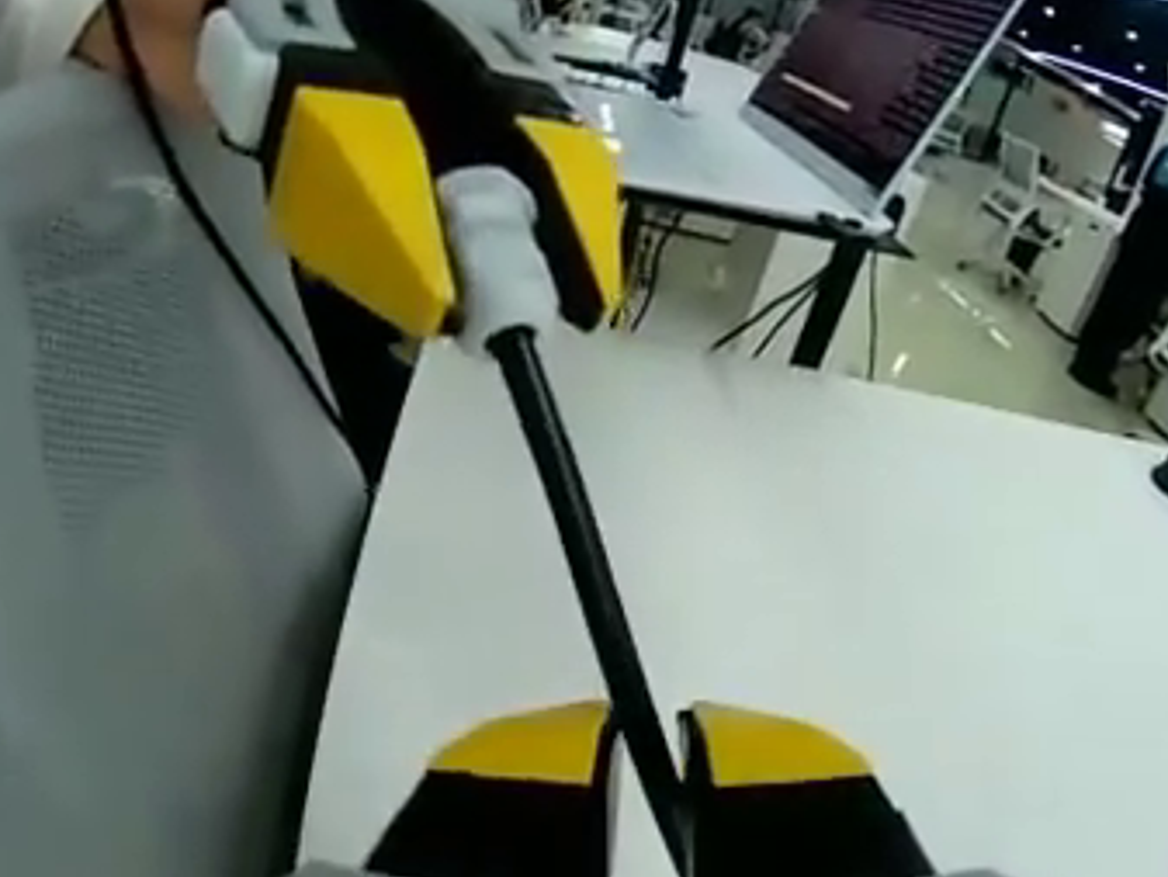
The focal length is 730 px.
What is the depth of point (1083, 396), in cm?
317.0
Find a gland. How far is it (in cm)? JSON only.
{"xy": [493, 247], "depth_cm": 11.6}
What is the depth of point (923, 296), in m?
3.680
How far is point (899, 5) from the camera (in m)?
0.622
